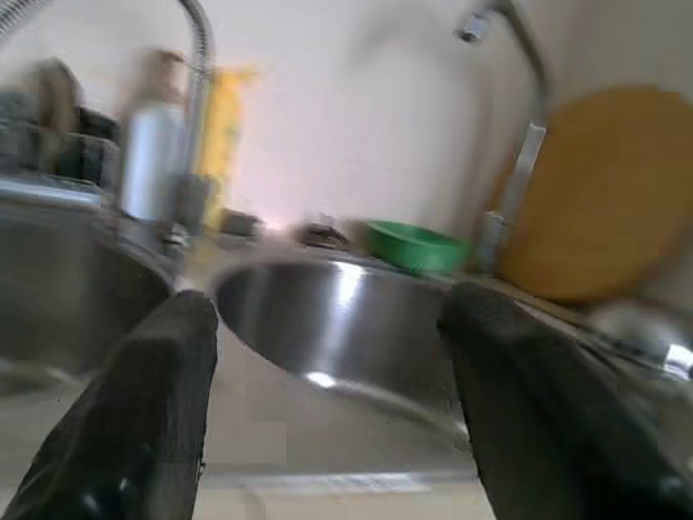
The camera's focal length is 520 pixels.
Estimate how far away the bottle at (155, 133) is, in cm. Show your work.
True size: about 18.7 cm
Edges: (148, 219), (163, 51)
Size in the image = sqrt((163 - 148)^2 + (219 - 51)^2) = 169 px
Distance = focal length * true size / size in the image = 520 * 18.7 / 169 = 57.5 cm
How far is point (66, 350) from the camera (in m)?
0.546
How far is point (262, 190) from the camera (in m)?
0.705
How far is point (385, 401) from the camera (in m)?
0.660
